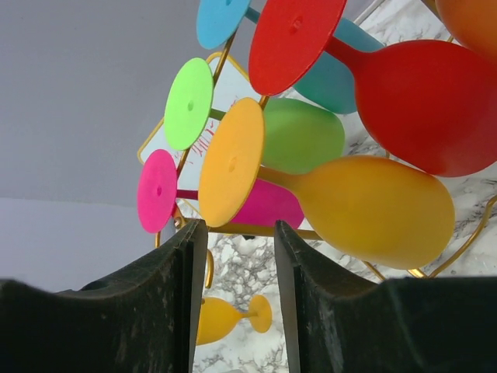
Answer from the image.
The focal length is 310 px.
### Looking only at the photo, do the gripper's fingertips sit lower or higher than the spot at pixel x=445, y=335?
Higher.

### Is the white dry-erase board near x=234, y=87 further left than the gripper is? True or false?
True.

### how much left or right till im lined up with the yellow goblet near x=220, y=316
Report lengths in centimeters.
4.8 centimeters left.

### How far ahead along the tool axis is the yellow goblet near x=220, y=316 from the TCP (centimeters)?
Approximately 9.3 centimeters.

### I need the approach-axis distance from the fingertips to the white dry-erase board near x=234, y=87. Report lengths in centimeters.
Approximately 32.6 centimeters.

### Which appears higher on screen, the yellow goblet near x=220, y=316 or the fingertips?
The fingertips.

